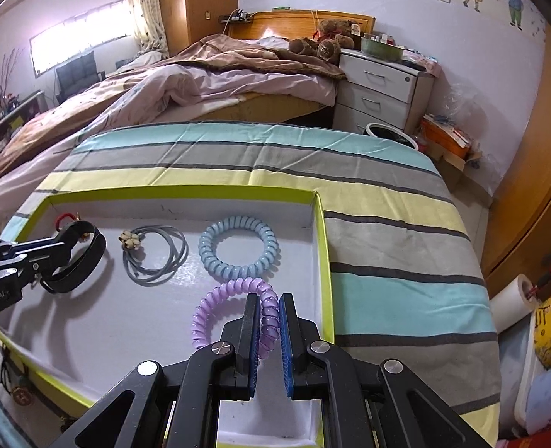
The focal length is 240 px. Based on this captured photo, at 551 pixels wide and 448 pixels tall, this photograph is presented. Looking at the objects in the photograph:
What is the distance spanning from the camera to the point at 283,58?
1035 mm

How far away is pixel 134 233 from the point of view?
170 millimetres

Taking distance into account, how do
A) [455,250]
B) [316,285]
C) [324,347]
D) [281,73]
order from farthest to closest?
[281,73] → [455,250] → [316,285] → [324,347]

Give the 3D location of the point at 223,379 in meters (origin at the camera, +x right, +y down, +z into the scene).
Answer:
(-0.016, 0.048, 0.061)

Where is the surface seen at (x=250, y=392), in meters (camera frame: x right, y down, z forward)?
(-0.007, 0.050, 0.058)

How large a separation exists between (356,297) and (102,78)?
2.691m

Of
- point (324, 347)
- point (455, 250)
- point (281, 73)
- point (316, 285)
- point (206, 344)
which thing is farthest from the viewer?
point (281, 73)

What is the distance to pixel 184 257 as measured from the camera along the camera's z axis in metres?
0.157

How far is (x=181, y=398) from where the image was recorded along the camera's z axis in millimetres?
47

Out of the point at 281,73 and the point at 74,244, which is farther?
the point at 281,73

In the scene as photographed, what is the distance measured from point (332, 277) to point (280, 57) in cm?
128.2

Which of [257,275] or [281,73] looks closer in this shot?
[257,275]

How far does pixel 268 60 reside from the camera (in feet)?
3.113

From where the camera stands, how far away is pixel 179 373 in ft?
0.202

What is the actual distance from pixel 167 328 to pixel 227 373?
0.078 meters

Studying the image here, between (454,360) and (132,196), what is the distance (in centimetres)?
26.9

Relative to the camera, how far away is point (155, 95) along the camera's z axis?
0.575 meters

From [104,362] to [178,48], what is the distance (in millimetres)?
2695

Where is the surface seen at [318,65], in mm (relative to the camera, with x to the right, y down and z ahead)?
(218, -790, 976)

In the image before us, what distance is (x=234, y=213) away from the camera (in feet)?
0.567

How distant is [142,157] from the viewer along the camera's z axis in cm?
25.8

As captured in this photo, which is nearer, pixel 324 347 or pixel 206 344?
pixel 324 347

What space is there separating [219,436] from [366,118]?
1.241 metres
